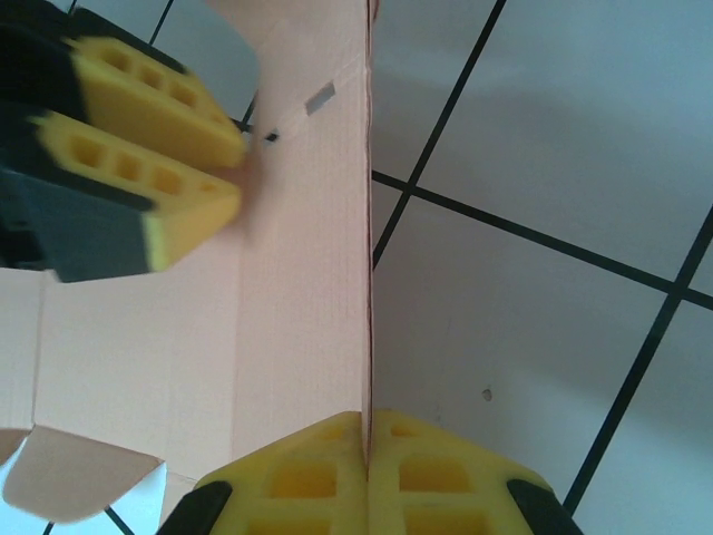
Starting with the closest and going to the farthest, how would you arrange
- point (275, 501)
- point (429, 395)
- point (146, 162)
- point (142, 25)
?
point (275, 501), point (146, 162), point (429, 395), point (142, 25)

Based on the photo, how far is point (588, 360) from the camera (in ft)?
0.476

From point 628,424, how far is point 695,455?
0.018 metres

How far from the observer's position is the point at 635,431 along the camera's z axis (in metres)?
0.136

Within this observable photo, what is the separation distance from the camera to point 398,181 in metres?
0.185

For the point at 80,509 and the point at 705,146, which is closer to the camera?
the point at 705,146

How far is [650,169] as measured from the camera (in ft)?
0.485

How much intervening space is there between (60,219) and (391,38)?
15.5 cm

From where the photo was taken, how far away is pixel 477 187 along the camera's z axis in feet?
0.560

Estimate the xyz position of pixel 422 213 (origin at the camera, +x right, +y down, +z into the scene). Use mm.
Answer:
(27, -24, 178)

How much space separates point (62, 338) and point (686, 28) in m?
0.303

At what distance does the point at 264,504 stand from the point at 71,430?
0.722ft

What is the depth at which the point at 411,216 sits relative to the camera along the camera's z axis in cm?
17.9

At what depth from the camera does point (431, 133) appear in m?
0.182

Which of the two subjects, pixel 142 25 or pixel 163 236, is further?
pixel 142 25

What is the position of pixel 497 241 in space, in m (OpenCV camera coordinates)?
(0.053, -0.012, 0.164)

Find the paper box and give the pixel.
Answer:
[301, 290]

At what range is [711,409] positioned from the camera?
0.427ft
